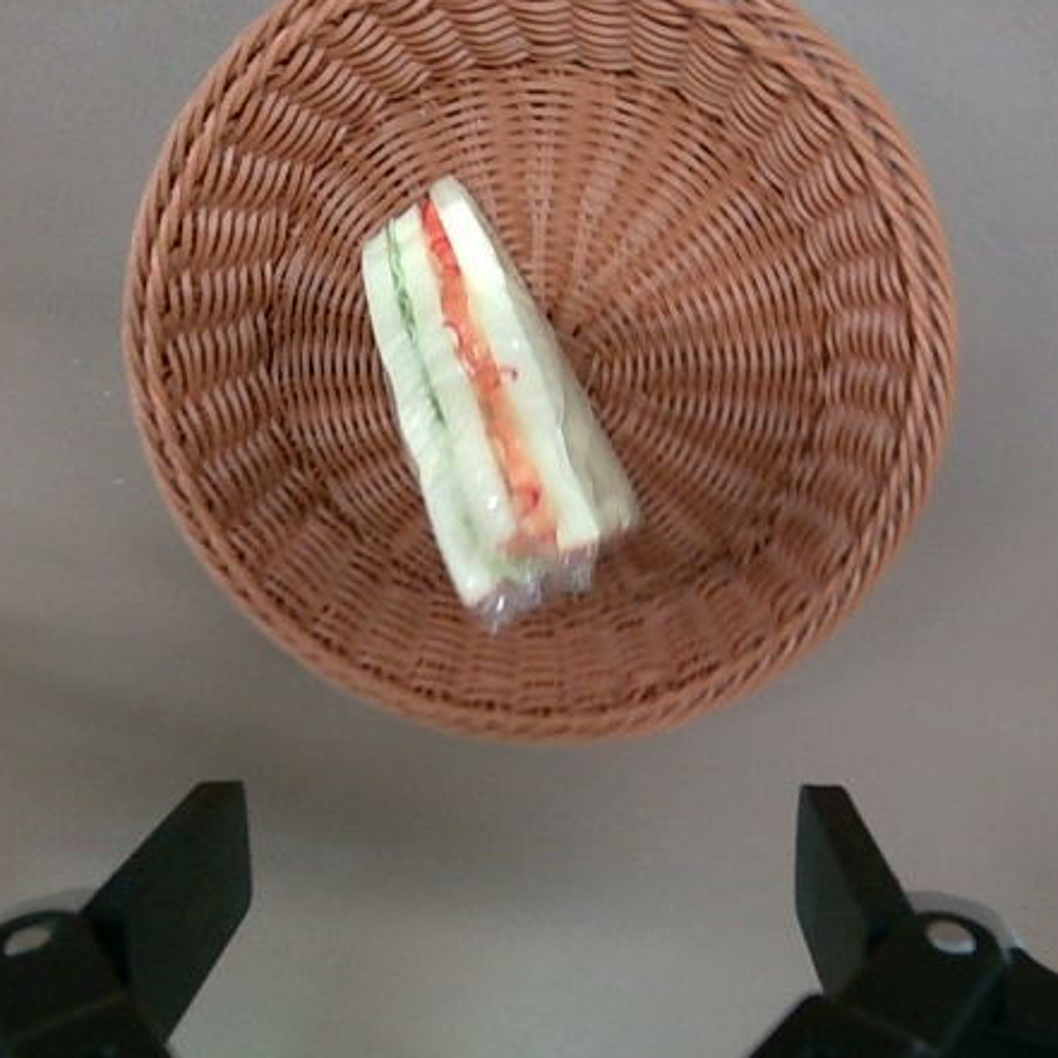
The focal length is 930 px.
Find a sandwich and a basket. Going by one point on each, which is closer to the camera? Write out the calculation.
Sandwich: pixel (493, 428), depth: about 28.6 cm
Basket: pixel (785, 200), depth: about 34.7 cm
Comparison: 28.6 < 34.7
Closer to the camera: sandwich
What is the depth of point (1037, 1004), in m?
0.099
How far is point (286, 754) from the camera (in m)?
0.445
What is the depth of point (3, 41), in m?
0.342
